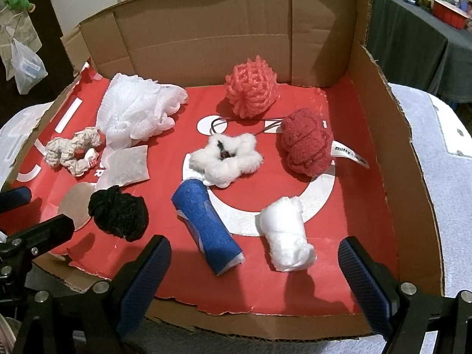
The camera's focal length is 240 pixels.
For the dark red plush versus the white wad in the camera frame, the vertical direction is up.
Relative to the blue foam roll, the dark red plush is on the right in the image.
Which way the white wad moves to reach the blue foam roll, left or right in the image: left.
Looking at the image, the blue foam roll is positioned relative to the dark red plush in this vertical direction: down.
